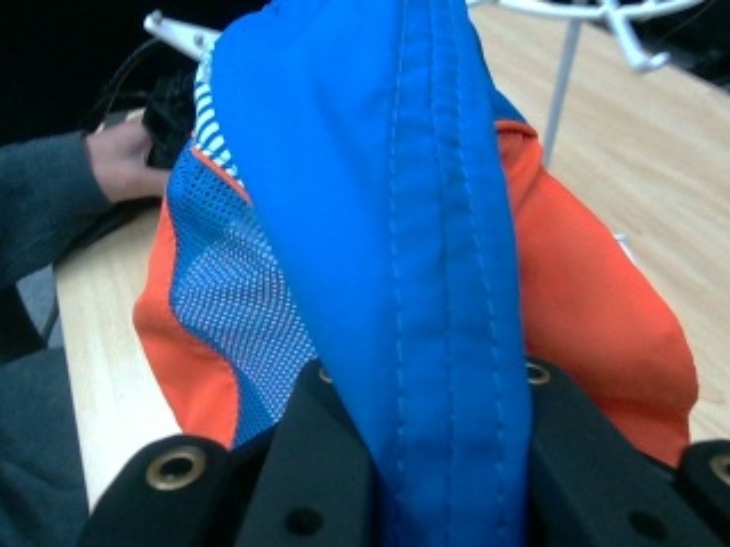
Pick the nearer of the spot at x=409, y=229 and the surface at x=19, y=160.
spot at x=409, y=229
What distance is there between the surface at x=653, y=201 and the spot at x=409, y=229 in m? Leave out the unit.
0.394
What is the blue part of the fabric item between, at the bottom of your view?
It is between the black fingers of your gripper.
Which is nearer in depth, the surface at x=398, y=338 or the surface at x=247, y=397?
surface at x=398, y=338
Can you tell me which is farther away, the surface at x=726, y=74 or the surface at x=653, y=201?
surface at x=726, y=74
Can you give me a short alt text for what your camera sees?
A blue and orange fabric item with a mesh panel is held by a black gripper above a light wooden surface, with a person's hand nearby.
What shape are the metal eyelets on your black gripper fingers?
The metal eyelets are round rings.
